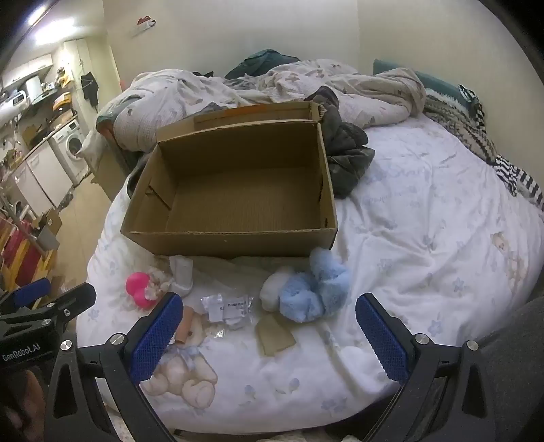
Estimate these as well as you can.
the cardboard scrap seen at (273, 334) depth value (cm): 22
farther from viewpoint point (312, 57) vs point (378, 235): point (312, 57)
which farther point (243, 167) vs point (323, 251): point (243, 167)
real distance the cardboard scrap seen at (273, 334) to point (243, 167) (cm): 29
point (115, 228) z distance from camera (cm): 38
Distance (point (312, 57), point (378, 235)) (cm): 164
